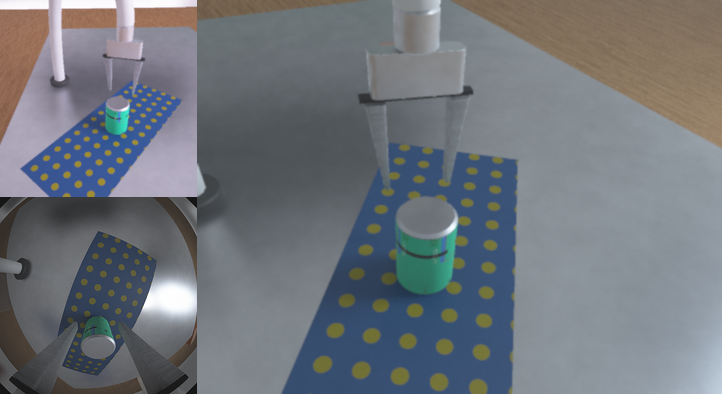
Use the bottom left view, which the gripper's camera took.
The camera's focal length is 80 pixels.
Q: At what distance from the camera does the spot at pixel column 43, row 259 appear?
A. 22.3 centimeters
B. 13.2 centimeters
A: A.
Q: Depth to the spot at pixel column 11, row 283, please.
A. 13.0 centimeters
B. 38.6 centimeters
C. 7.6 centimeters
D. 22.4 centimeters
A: D.
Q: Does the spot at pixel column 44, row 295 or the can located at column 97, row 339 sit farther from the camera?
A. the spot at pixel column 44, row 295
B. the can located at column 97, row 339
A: A.
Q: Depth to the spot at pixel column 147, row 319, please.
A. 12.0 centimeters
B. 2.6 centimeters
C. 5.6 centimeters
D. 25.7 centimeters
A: D.
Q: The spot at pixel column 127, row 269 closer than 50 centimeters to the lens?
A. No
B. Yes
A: B.
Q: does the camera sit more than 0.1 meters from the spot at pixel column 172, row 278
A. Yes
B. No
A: A.
